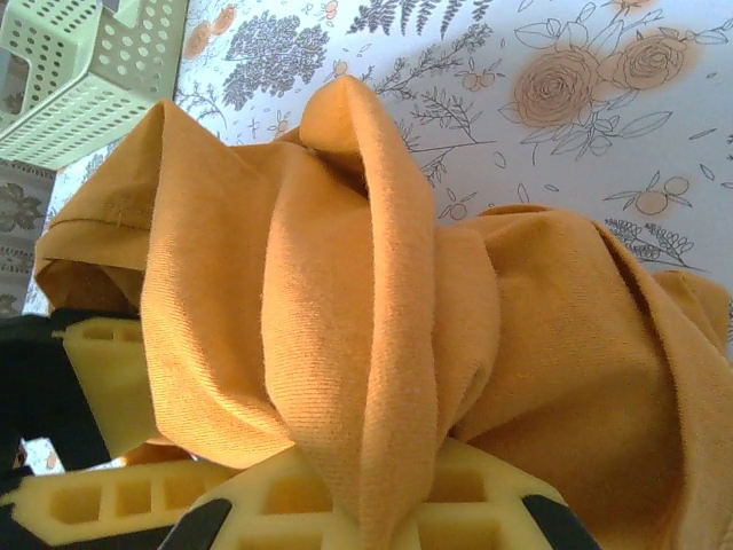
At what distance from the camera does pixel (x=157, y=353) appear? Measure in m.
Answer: 0.099m
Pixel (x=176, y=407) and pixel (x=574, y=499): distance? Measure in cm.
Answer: 9.8cm
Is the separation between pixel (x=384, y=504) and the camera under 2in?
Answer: no
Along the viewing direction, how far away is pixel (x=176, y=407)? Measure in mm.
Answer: 97mm
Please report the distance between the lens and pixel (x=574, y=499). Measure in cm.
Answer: 11.0cm
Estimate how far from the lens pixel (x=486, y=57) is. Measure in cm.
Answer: 24.9cm
